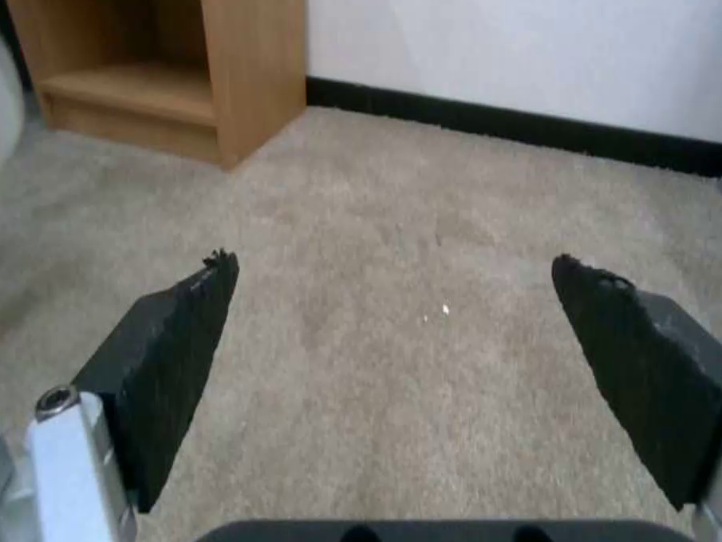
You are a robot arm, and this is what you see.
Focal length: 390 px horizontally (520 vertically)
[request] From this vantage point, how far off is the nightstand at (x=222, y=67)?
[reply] about 59.3 centimetres
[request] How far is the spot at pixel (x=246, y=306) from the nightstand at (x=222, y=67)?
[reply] about 32.7 centimetres
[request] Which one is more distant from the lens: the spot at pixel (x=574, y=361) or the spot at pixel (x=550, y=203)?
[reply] the spot at pixel (x=550, y=203)
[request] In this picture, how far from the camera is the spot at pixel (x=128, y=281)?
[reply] about 44.1 centimetres
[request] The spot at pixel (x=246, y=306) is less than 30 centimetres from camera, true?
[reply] nope
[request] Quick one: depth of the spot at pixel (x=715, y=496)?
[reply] about 7.4 centimetres
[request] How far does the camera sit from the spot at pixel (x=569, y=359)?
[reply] about 38.3 centimetres
